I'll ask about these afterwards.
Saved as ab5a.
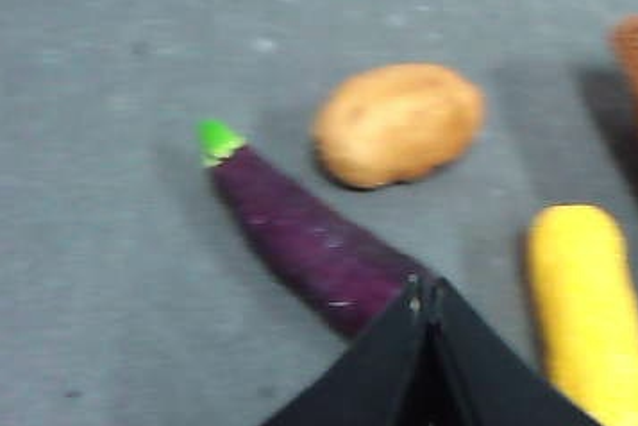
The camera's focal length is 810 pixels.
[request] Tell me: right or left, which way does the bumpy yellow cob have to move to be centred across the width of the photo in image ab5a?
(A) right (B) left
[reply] (B)
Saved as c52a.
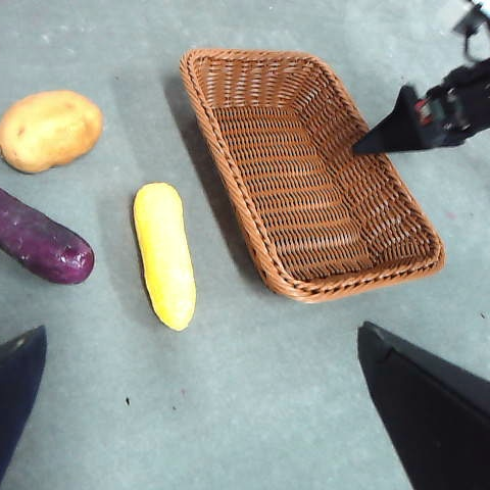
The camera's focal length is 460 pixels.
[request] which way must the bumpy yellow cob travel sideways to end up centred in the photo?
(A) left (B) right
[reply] (B)
